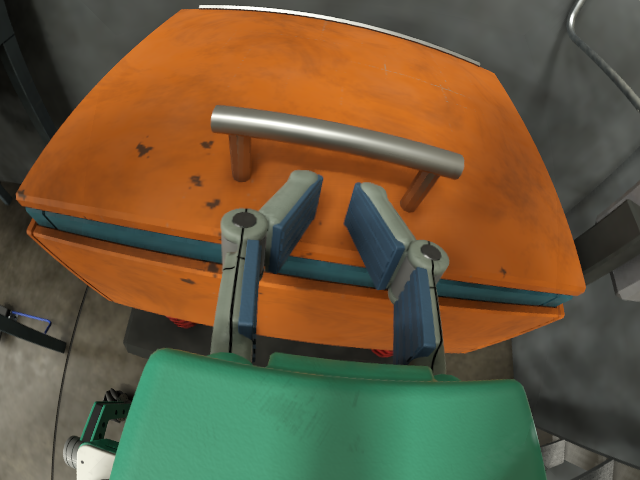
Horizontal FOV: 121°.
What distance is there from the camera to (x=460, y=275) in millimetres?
164

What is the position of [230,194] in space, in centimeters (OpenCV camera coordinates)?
(-4.9, -2.5, 16.0)

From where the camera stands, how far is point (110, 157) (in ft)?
0.522

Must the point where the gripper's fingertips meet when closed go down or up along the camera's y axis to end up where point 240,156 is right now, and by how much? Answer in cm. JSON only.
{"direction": "up", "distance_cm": 3.0}

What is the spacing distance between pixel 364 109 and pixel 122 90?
0.661ft

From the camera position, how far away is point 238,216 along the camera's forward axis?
0.091m

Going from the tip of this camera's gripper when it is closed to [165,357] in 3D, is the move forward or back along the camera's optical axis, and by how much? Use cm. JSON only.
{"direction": "back", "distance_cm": 8.6}

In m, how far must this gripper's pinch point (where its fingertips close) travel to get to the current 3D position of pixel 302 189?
0.020

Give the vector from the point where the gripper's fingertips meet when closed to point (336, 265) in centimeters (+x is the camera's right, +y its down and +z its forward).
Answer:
(0.3, 2.6, 4.2)

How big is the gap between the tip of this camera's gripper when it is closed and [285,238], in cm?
3.3

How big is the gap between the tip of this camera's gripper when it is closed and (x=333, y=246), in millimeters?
32

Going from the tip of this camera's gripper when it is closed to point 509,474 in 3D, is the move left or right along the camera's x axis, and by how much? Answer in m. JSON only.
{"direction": "right", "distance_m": 0.025}

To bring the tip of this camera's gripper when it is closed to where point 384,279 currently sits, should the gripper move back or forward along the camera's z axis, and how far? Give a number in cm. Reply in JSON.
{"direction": "back", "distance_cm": 2.0}

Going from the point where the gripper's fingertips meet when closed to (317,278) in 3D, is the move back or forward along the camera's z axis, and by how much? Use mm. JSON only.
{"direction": "forward", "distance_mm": 58}

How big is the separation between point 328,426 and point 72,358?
124.1cm

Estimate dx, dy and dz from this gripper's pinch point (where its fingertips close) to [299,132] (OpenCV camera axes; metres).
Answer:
(-0.015, -0.036, 0.003)

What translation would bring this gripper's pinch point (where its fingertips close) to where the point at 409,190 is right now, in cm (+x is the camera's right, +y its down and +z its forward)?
(4.4, -1.6, 3.7)

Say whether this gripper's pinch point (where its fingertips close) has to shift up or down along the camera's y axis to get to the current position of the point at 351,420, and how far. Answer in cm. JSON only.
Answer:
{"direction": "down", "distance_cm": 3.8}

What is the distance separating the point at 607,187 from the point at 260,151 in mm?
1162

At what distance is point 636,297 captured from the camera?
184mm
